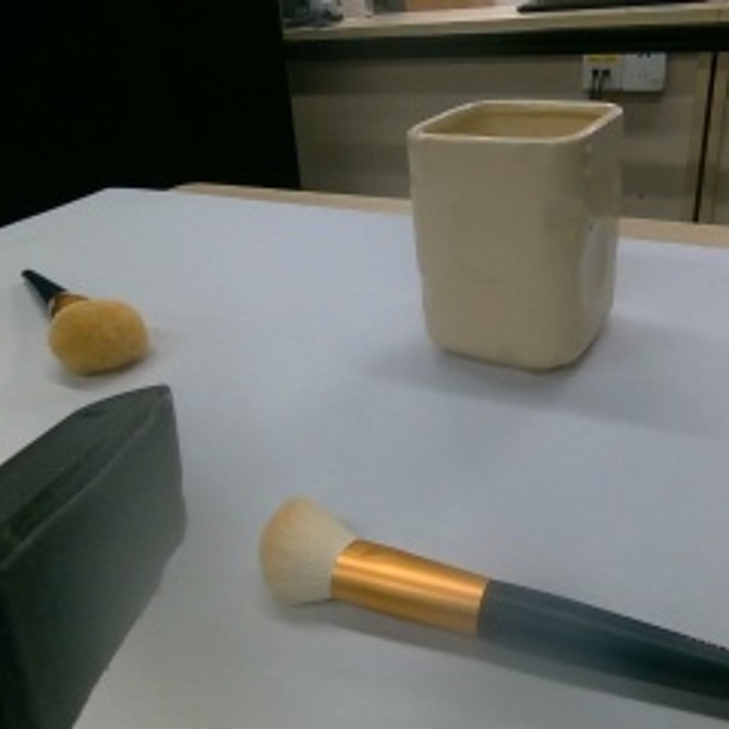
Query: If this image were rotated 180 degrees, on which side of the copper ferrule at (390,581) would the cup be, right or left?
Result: left
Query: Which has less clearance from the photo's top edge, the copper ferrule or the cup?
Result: the cup
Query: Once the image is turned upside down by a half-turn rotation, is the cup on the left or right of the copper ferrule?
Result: left
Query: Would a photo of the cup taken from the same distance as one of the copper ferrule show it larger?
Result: yes
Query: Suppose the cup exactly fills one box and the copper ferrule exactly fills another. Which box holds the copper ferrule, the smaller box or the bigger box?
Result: the smaller box
